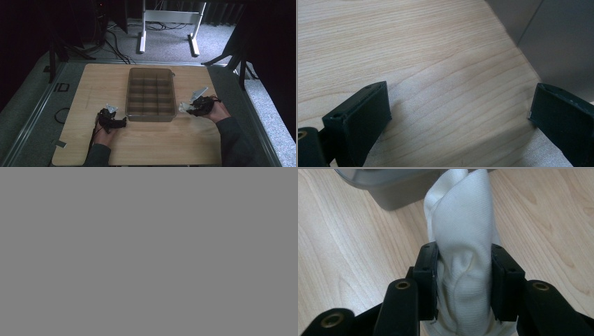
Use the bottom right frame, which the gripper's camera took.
Input: Checking: how far is point (303, 222) from my camera right now, in centimeters? Reply in plain English.
Output: I'd estimate 16.7 centimetres.
Input: Say which is more distant from the camera: the box wall at (404, 189) or point (490, 298). Reply in plain English.
Output: The box wall at (404, 189) is further.
Input: How much farther into the scene does point (487, 213) lie than point (534, 289), in centimeters? Reply in plain English.
Output: About 2.3 centimetres further away.
Input: Camera distance of the white cloth at (462, 253), in centimeters? Reply in plain English.
Output: Estimated at 9.3 centimetres.
Input: Depth of point (409, 240) from the viewer, in centimeters? Reply in plain English.
Output: Maybe 18.1 centimetres.
